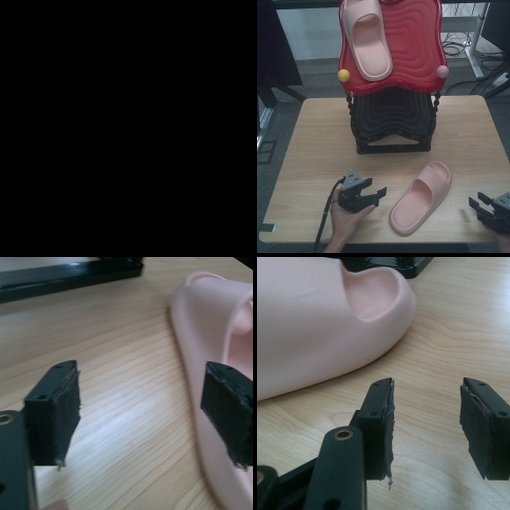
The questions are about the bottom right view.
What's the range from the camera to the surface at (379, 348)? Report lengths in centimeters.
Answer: Approximately 18.0 centimeters.
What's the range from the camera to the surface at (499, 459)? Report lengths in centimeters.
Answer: Approximately 7.0 centimeters.
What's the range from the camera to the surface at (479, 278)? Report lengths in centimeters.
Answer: Approximately 26.6 centimeters.
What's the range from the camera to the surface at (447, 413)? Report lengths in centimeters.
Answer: Approximately 14.8 centimeters.
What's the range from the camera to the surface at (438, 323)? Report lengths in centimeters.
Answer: Approximately 21.4 centimeters.
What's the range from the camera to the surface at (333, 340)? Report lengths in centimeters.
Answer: Approximately 16.2 centimeters.
